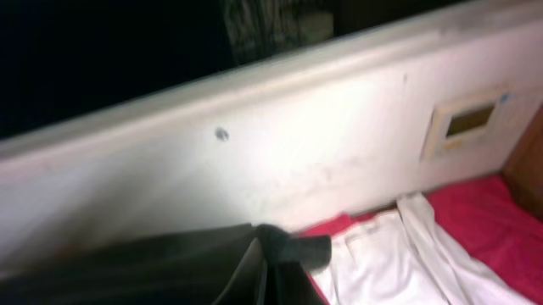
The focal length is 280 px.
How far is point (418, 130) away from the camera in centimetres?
52.5

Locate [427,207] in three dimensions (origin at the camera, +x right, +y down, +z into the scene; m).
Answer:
(0.405, 0.143, 0.700)

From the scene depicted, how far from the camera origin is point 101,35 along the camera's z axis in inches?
21.58

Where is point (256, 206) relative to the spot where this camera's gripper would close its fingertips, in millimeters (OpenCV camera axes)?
(-26, 81, 488)

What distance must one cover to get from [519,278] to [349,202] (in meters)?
0.377

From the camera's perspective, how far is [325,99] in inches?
16.60

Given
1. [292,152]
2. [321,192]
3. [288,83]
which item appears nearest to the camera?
[288,83]

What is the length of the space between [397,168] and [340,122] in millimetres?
229

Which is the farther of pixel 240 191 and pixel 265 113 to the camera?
pixel 240 191

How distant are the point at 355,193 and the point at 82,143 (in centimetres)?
53.8

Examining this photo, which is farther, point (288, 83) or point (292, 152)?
point (292, 152)

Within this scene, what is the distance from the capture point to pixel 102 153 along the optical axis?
0.409 metres

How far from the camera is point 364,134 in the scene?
497 millimetres

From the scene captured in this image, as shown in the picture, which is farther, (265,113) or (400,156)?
(400,156)

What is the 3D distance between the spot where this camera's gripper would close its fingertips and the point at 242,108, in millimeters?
323

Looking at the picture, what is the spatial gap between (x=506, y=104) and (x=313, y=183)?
1.306ft

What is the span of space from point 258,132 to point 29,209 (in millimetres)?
406

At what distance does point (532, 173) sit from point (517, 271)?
236mm

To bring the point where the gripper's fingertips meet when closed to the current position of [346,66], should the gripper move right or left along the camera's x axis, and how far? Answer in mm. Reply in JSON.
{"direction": "right", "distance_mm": 113}

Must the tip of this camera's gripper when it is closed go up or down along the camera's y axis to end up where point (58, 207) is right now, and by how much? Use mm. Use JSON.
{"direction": "down", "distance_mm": 61}

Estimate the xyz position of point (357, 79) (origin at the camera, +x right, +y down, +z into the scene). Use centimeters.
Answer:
(13.1, -10.7, 40.7)

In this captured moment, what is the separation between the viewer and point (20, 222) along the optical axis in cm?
47.3

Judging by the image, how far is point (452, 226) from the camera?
2.186 ft

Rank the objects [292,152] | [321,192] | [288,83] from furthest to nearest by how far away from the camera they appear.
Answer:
[321,192]
[292,152]
[288,83]

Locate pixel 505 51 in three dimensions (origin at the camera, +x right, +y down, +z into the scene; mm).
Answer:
(371, -158, 429)

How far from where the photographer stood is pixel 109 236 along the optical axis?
1.806 feet

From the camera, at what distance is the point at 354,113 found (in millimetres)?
455
